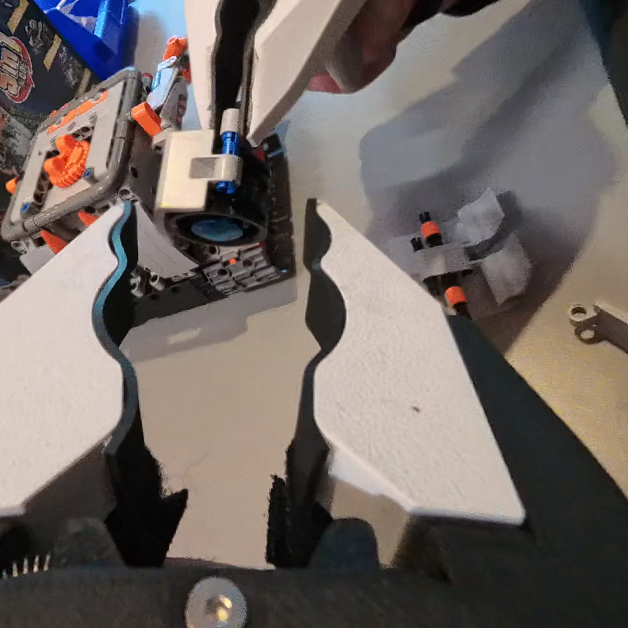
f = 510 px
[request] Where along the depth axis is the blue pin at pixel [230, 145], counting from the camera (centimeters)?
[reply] 13.4 cm.
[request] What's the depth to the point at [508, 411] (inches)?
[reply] 3.3 in.
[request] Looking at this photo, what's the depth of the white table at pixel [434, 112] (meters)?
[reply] 0.306 m.
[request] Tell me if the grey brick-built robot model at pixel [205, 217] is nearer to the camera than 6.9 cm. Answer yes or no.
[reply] No.
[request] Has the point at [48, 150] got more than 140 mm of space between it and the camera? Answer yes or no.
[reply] Yes.
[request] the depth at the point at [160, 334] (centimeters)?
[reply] 32.2 cm.
